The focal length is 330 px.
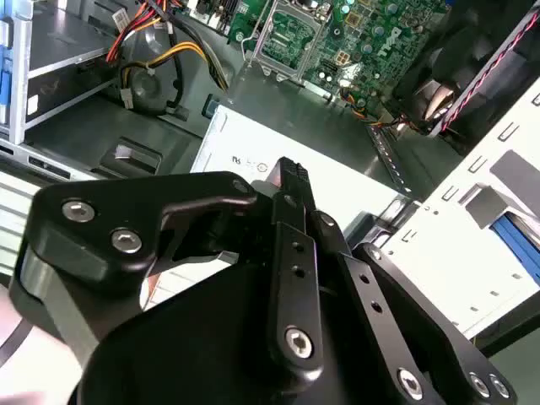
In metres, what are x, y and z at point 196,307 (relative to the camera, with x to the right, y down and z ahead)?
(-0.015, 0.023, 0.071)

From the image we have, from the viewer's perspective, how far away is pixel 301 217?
115 millimetres

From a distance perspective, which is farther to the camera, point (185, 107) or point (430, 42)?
point (185, 107)

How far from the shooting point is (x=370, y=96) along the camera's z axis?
321 millimetres

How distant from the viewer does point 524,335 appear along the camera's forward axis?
5.543 feet

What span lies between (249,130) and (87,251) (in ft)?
0.48

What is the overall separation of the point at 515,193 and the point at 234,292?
35.6 centimetres

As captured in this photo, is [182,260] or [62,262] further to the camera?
[182,260]

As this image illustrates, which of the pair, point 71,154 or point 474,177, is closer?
point 474,177

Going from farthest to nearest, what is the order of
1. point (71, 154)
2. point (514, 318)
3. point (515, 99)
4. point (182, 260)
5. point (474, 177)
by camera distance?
point (514, 318)
point (71, 154)
point (474, 177)
point (515, 99)
point (182, 260)

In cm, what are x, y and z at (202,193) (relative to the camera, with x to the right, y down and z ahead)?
(-2.0, -0.2, 10.0)

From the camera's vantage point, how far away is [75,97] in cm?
26.7

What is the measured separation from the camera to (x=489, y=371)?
0.281ft

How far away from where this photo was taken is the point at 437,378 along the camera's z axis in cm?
8.6

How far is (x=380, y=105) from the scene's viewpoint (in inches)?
12.61

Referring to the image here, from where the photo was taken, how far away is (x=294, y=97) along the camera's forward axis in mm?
283

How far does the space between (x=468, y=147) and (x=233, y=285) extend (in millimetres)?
173

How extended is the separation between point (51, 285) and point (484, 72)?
0.20 metres

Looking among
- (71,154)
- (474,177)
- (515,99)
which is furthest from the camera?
(71,154)

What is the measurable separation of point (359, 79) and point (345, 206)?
15.0cm

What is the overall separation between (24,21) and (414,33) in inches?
11.27

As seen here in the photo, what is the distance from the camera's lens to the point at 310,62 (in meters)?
0.31

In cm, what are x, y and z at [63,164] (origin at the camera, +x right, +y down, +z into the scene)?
(-13.3, -2.3, 21.4)
